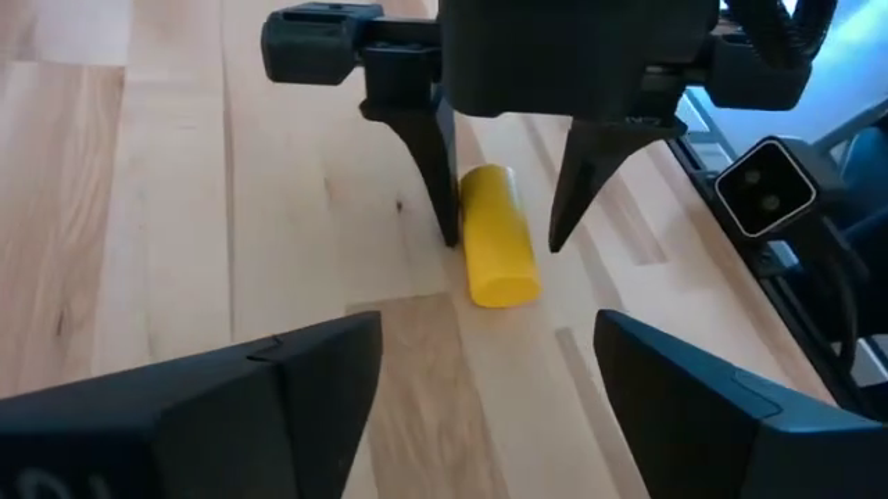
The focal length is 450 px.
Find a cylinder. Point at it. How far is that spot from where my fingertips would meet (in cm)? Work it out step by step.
Where the fingertips would meet: at (490, 333), depth ~ 11.0 cm
Cylinder: at (497, 257), depth ~ 19.1 cm
Ahead = object depth - fingertip depth = 19.1 - 11.0 = 8.1 cm
Right of the fingertips ~ 1.1 cm
Down from the fingertips ~ -1.8 cm
Total distance = sqrt(ahead**2 + right**2 + down**2) = sqrt(8.1**2 + 1.1**2 + (-1.8)**2) = 8.4 cm
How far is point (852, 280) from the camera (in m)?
0.239
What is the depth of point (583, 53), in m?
0.101
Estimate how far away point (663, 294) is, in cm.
23.9
